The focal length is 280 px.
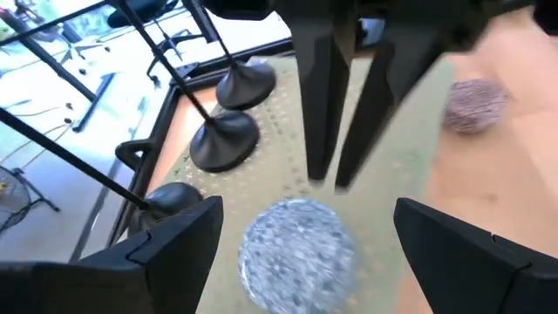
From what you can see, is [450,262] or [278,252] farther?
[278,252]

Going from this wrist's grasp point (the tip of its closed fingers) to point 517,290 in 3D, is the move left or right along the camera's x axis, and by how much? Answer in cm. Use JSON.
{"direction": "right", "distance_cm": 3.8}

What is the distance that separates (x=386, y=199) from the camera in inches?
7.40

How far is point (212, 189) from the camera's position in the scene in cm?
24.2

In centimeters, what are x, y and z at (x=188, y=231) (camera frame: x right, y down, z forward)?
(-2.6, 2.0, 7.7)

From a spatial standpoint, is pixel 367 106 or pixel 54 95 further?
pixel 54 95

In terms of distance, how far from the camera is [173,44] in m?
2.477

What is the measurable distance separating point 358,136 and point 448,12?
4.6cm

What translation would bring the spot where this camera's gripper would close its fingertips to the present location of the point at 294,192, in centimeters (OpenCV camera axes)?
(-0.1, 0.6, 10.4)

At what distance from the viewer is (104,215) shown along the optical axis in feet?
5.580

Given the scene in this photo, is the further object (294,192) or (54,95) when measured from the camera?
(54,95)

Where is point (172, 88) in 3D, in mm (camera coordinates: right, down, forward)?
(-231, -150, 594)

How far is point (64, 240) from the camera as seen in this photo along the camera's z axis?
1679 millimetres

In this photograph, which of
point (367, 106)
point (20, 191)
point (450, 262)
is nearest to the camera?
point (450, 262)

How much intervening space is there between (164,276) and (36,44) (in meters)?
2.948

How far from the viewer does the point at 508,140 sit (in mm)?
322

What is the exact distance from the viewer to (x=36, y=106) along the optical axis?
2.858 m

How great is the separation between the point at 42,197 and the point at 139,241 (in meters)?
2.346

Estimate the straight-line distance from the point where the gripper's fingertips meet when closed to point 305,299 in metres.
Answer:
0.054

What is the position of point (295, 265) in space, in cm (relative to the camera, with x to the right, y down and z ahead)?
(0.7, 5.3, 14.1)

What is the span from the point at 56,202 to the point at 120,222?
1980 millimetres

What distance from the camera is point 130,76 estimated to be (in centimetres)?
268.6

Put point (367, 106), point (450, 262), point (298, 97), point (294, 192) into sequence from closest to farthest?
point (450, 262), point (367, 106), point (294, 192), point (298, 97)

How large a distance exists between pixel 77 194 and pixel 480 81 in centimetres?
226.5

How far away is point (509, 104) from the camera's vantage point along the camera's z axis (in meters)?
0.349

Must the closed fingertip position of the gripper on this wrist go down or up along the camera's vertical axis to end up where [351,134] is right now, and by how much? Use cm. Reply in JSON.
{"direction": "up", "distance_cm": 2.8}

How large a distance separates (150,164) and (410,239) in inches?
18.68
